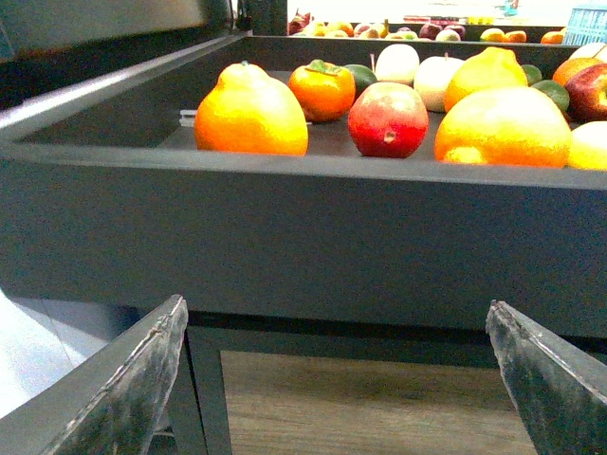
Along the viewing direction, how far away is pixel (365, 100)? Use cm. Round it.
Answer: 33 cm
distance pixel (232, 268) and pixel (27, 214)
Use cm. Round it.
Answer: 10 cm
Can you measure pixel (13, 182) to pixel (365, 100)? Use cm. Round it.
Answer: 26 cm
